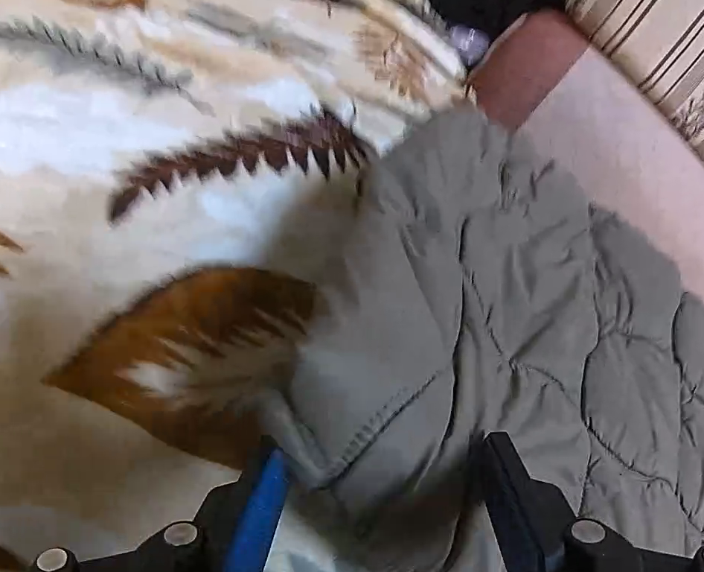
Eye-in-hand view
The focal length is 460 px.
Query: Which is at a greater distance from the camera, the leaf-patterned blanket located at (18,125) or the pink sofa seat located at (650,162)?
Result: the pink sofa seat
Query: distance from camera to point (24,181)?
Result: 179 mm
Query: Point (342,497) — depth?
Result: 113 mm
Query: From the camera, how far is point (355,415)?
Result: 116 mm
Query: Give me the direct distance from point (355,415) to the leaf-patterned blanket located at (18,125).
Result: 237 mm
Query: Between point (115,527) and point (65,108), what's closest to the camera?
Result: point (115,527)
